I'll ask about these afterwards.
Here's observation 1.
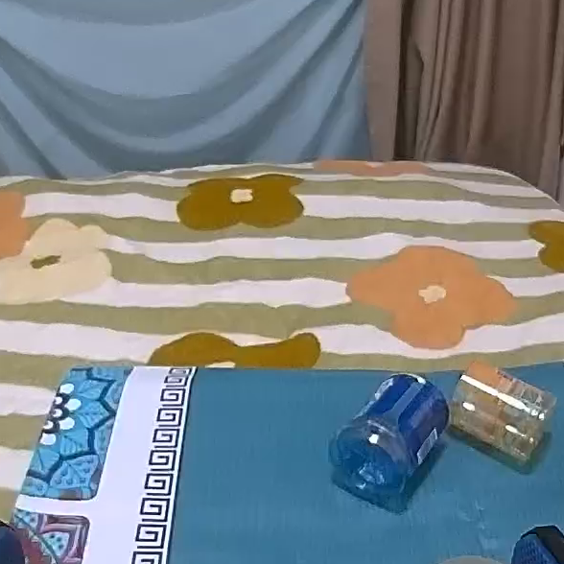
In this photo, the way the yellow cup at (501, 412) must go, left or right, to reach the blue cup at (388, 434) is left.
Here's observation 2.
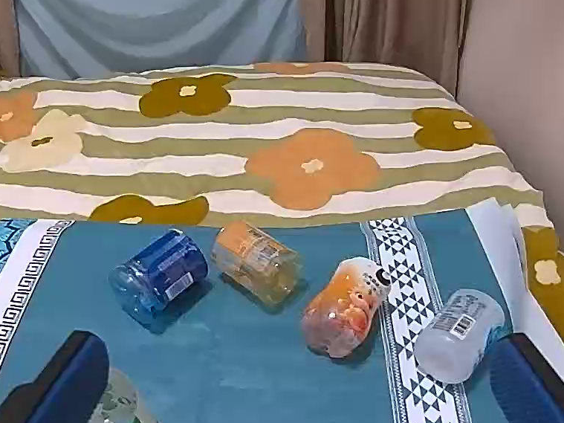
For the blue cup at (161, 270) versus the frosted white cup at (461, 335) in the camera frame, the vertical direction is up.
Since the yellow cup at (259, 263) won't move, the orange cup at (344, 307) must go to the left in the image to meet it.
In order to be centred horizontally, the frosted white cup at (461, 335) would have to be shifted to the left.
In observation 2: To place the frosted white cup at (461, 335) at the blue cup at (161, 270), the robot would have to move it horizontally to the left in the image.
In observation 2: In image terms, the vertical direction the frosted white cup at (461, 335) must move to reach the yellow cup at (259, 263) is up.
